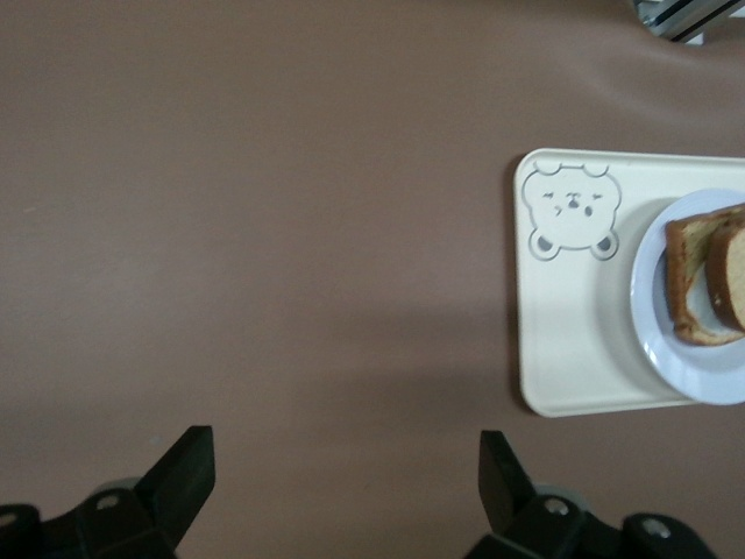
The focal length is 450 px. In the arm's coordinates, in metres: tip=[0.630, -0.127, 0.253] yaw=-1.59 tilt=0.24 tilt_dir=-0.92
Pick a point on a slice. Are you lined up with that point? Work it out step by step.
Slice: pixel (725, 261)
Where the gripper would land: (312, 370)
Gap right in the image ≈ 0.373 m
Gap up in the image ≈ 0.093 m
Image right, in the arm's axes = (cos(yaw), sin(yaw)) = (cos(-1.59), sin(-1.59)) = (-0.019, -1.000)
Image up, in the arm's axes = (-sin(yaw), cos(yaw)) = (1.000, -0.019)
Move = gap right * image right + gap up * image up = 0.373 * (-0.019, -1.000) + 0.093 * (1.000, -0.019) = (0.086, -0.375) m
Target = tip + move = (0.630, -0.127) + (0.086, -0.375) = (0.716, -0.502) m
Length of the move = sqrt(0.086^2 + (-0.375)^2) = 0.385 m
Lined up (within 0.02 m)? 0.385 >= 0.02, so no
